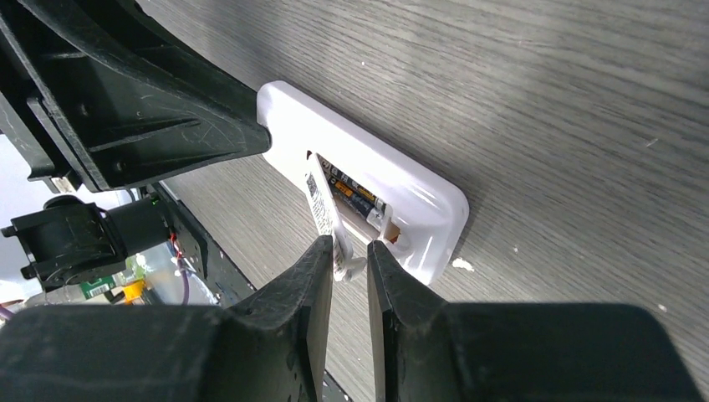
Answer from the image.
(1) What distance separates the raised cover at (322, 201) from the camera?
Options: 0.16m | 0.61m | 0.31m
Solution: 0.16m
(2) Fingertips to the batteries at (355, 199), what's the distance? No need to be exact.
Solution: 0.02m
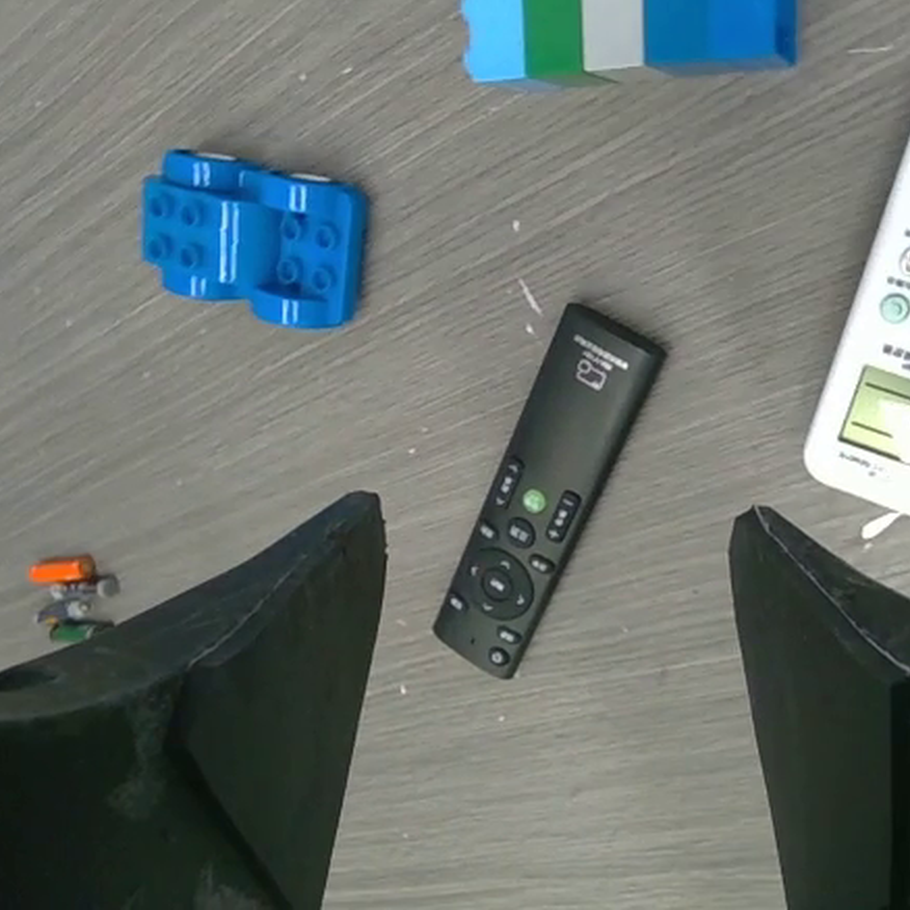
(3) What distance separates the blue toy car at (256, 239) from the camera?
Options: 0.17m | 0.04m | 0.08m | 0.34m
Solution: 0.34m
